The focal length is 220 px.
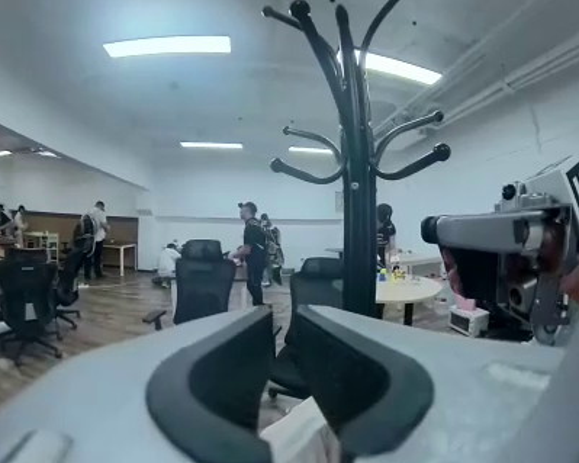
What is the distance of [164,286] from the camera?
388.2 centimetres

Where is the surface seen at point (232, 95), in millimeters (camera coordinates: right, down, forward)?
(-901, -2167, 2988)

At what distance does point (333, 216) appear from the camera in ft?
17.39

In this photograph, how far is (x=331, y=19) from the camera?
175.1 centimetres

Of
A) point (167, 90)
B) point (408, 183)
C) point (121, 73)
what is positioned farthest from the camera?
point (408, 183)

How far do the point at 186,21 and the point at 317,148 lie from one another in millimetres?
3034

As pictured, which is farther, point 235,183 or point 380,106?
point 235,183

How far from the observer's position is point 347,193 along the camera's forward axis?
31.8 cm

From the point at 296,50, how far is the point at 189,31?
1354 mm

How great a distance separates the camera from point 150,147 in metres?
4.26

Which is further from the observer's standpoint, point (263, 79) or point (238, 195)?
point (238, 195)

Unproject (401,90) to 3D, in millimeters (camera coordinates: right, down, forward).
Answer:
(1730, -2070, 2686)

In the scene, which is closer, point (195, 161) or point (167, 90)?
point (167, 90)

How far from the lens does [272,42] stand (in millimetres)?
2060

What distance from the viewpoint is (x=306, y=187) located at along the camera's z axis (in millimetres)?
5133

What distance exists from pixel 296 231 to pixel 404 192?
2.50 m

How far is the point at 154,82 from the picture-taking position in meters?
2.44

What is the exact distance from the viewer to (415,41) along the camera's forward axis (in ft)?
6.20

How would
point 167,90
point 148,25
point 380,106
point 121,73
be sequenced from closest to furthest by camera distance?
point 148,25 → point 121,73 → point 167,90 → point 380,106

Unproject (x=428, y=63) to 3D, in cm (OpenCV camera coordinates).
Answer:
(198.6, -225.0, 219.9)

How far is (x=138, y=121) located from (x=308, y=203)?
13.450 feet

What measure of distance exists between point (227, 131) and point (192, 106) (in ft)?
3.33

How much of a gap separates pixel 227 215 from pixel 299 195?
175.4 centimetres
